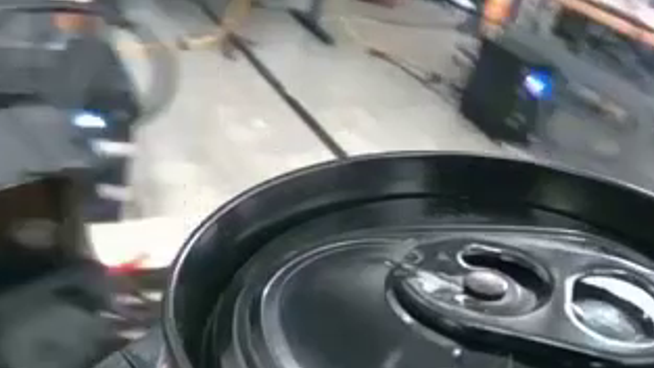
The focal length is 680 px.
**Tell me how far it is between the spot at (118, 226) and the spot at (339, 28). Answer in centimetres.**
~394.3 centimetres

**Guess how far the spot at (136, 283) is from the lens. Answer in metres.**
~0.700 metres

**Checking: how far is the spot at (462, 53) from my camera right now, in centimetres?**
~463.0 centimetres

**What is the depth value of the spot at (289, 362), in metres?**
~0.078 metres

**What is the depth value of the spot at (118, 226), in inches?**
~31.1 inches

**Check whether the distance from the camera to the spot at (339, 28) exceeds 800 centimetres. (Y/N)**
N

